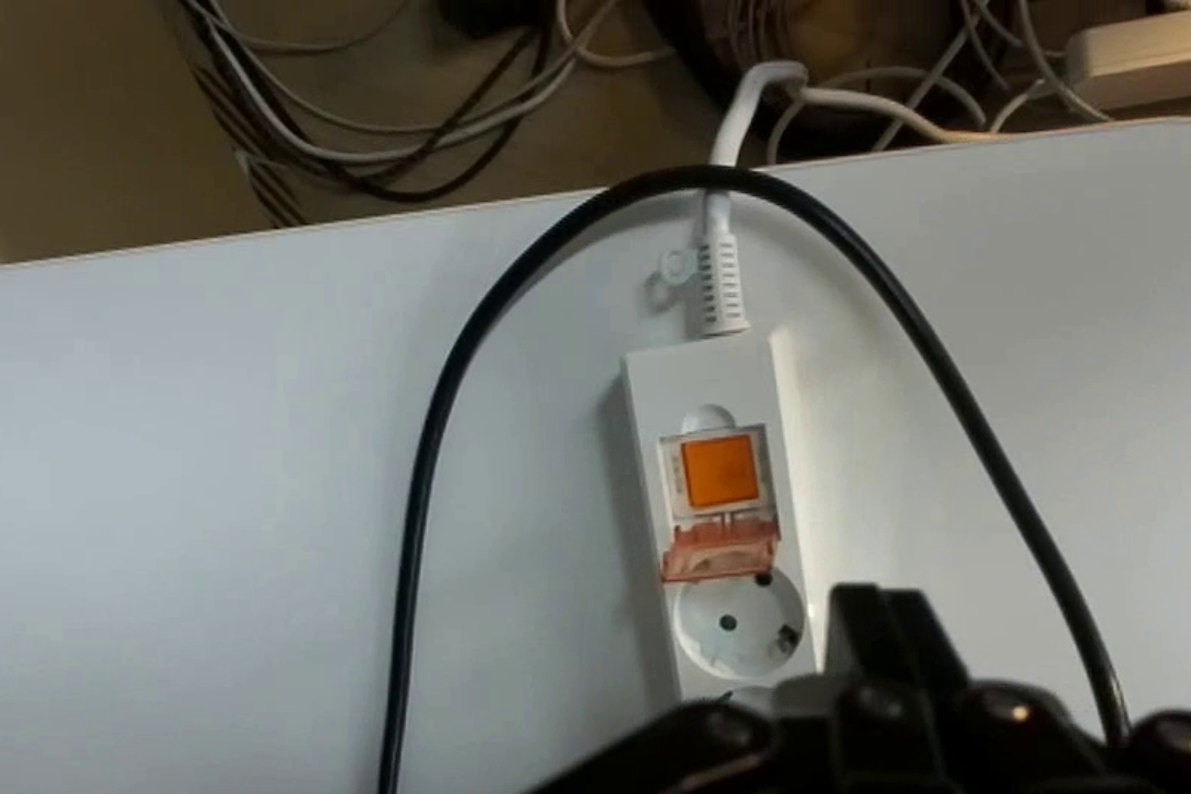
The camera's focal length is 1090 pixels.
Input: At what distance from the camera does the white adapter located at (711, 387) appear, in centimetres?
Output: approx. 31.7 cm
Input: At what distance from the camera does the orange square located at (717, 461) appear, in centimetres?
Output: approx. 32.4 cm
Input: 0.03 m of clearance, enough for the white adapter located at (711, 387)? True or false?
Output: false
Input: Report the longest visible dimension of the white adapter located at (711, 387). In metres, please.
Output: approx. 0.106 m
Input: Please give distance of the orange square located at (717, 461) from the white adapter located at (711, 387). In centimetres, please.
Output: approx. 2.3 cm
